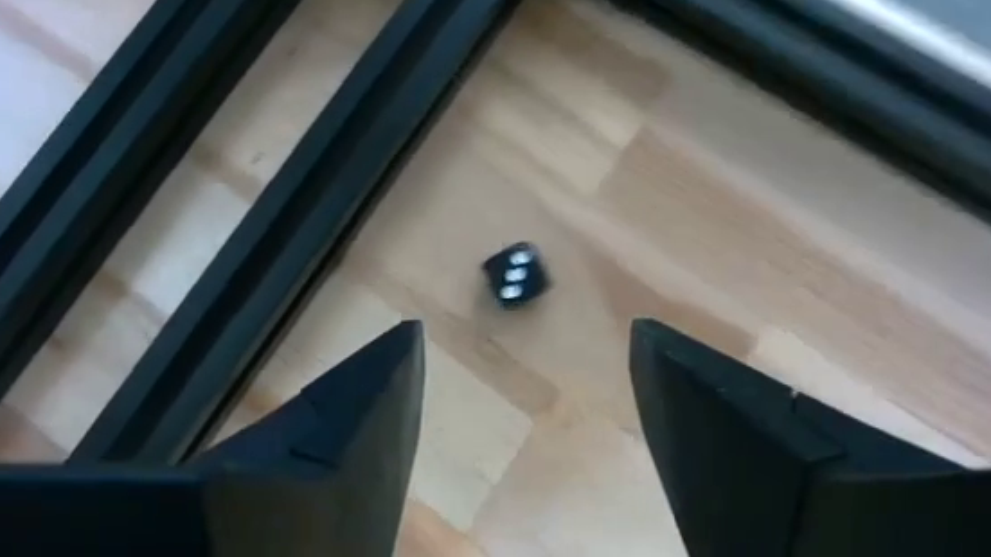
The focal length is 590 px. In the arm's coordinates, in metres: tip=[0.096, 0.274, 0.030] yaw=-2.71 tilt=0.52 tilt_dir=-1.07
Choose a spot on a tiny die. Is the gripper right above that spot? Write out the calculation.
Tiny die: pixel (517, 275)
Where the gripper would land: (523, 339)
Error right in the picture ≈ -0.002 m
Error up in the picture ≈ 0.015 m
Picture right, in the arm's axes = (cos(yaw), sin(yaw)) = (cos(-2.71), sin(-2.71)) = (-0.908, -0.418)
Picture up, in the arm's axes = (-sin(yaw), cos(yaw)) = (0.418, -0.908)
Move = error right × picture right + error up × picture up = -0.002 × (-0.908, -0.418) + 0.015 × (0.418, -0.908) = (0.008, -0.013) m
Goal = tip + move = (0.096, 0.274) + (0.008, -0.013) = (0.104, 0.261) m
Distance to move = √(0.008² + (-0.013)²) = 0.015 m
Lined up (within 0.02 m)? 0.015 < 0.02, so yes
